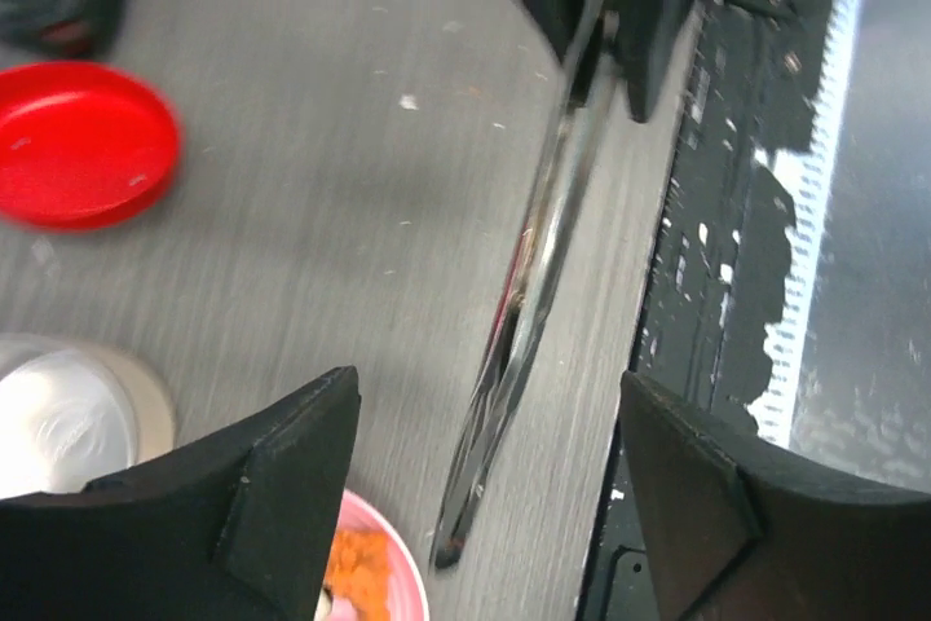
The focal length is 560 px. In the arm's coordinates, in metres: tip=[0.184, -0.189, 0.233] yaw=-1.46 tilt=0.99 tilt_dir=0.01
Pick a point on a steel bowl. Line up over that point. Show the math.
Steel bowl: pixel (39, 415)
Spot straight below the gripper: (484, 380)
Gap right in the picture ≈ -0.230 m
Gap up in the picture ≈ -0.024 m
Picture right, in the arm's axes = (cos(yaw), sin(yaw)) = (cos(-1.46), sin(-1.46)) = (0.111, -0.994)
Picture up, in the arm's axes = (-sin(yaw), cos(yaw)) = (0.994, 0.111)
Move = gap right × picture right + gap up × picture up = -0.230 × (0.111, -0.994) + (-0.024) × (0.994, 0.111) = (-0.049, 0.226) m
New position = tip + move = (0.184, -0.189) + (-0.049, 0.226) = (0.135, 0.037) m
Distance to move = √((-0.049)² + 0.226²) = 0.231 m
Already lined up (within 0.02 m)? 0.231 ≥ 0.02, so no
